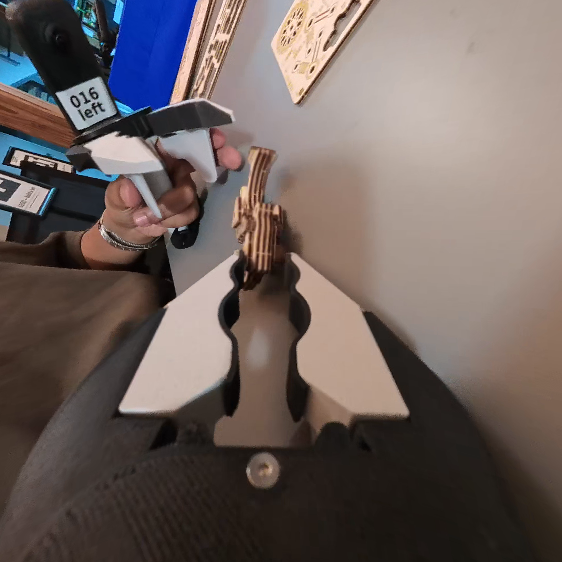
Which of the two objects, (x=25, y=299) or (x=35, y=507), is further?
(x=25, y=299)

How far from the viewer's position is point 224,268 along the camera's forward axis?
116 mm

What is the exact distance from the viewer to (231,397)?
2.89 inches

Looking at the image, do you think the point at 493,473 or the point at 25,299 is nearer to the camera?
the point at 493,473

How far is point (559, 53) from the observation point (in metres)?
0.09

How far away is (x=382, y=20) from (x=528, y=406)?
6.86 inches

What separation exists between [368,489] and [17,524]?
0.06 m

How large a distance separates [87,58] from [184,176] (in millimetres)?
111

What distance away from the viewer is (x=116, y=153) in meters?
0.16

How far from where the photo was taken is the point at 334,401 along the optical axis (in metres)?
0.07

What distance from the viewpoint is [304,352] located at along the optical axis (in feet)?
0.26

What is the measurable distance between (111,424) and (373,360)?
0.07 meters

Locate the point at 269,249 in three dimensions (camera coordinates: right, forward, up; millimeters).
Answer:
(-7, 150, 17)

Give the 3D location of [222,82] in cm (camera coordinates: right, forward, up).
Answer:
(-6.7, 31.0, 22.5)

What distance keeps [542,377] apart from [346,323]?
1.99 inches

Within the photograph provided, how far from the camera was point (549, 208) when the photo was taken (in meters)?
0.08

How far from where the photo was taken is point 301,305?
0.10m

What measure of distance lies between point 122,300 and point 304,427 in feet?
0.85

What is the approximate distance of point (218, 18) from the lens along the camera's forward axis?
0.36 metres

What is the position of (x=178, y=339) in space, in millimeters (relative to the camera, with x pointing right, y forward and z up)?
(-30, 80, -17)
